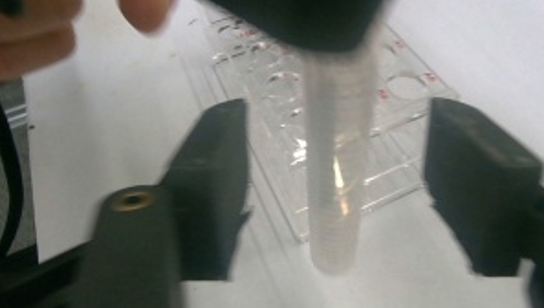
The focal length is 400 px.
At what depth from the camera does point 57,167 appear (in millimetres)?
253

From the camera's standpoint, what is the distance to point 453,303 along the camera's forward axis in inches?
7.10

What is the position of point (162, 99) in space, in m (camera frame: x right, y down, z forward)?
(-0.074, -0.037, 0.277)

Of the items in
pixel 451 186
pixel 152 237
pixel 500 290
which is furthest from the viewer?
pixel 500 290

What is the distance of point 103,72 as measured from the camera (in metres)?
0.300

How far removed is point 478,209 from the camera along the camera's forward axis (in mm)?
78

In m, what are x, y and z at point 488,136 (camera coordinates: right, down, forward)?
(0.046, -0.004, 0.080)

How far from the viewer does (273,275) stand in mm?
199

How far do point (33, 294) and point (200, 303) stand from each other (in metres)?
0.141

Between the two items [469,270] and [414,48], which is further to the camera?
[414,48]

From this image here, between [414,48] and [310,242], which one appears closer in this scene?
[310,242]

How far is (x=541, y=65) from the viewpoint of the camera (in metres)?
0.257

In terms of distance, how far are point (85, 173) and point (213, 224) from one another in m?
0.198

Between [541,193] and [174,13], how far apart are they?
1.043 feet

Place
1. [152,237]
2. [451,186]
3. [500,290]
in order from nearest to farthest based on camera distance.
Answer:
1. [152,237]
2. [451,186]
3. [500,290]

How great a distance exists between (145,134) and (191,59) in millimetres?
71

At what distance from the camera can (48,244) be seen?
22.4 centimetres

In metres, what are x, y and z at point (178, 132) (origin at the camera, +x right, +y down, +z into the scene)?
(-0.058, -0.014, 0.258)

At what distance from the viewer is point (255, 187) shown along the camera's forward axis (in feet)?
0.750

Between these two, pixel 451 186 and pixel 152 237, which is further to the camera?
pixel 451 186

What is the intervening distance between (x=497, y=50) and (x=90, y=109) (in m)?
0.288

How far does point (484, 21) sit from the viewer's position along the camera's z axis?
290mm
